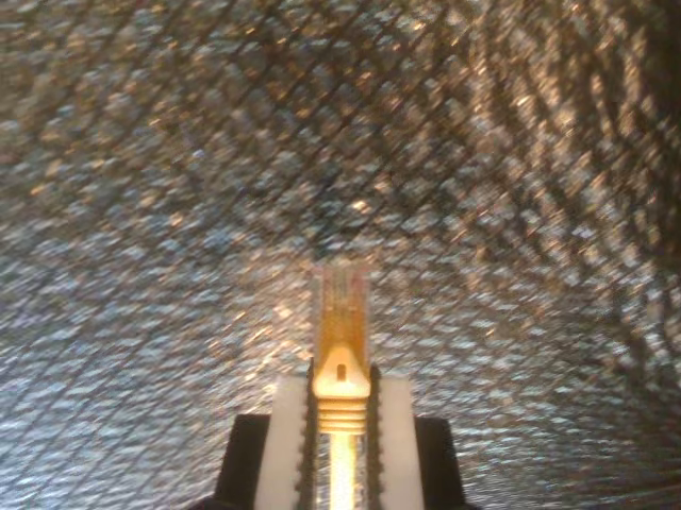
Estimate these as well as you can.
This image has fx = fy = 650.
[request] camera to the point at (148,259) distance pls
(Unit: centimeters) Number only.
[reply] 20
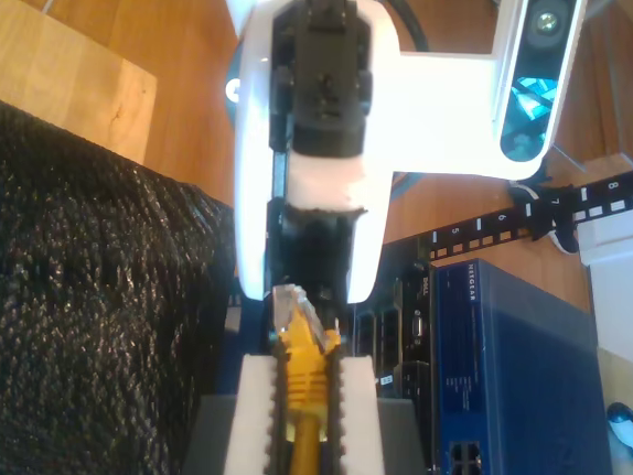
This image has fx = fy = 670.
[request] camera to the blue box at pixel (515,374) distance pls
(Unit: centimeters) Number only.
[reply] 55
